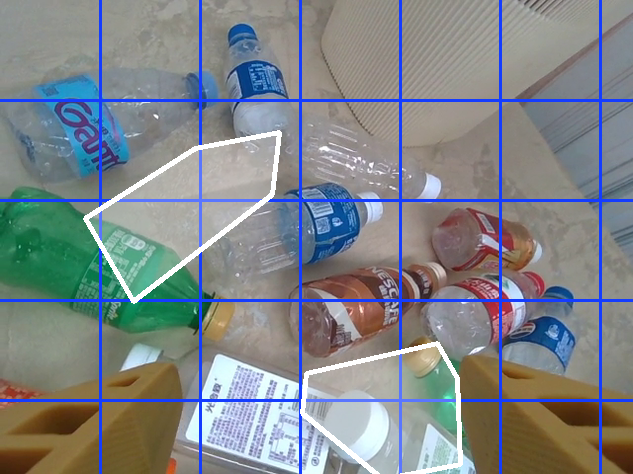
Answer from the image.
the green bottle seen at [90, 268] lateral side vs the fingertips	left
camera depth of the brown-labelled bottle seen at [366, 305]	11.4 in
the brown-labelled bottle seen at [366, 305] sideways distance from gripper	right by 1.5 in
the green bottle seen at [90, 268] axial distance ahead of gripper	4.9 in
